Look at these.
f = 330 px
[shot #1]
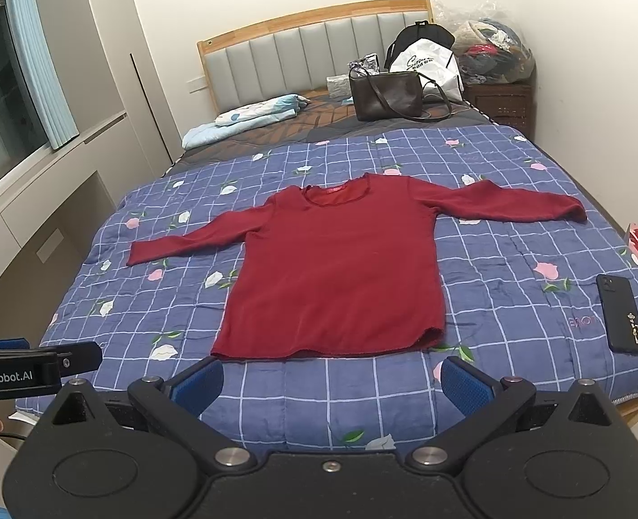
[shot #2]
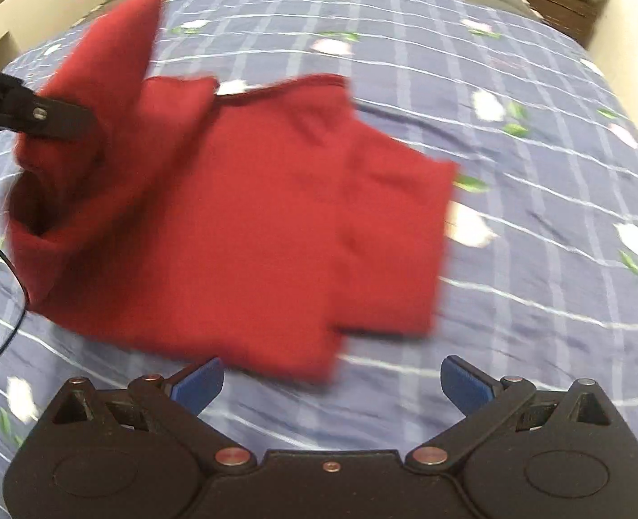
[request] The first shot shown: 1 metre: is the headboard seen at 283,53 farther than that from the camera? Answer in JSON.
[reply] {"value": true}
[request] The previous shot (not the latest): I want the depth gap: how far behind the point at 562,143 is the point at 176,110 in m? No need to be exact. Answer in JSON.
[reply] {"value_m": 0.7}
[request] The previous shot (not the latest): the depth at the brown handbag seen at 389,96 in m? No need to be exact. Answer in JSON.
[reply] {"value_m": 1.3}
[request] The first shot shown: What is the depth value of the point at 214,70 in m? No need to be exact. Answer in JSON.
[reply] {"value_m": 1.9}
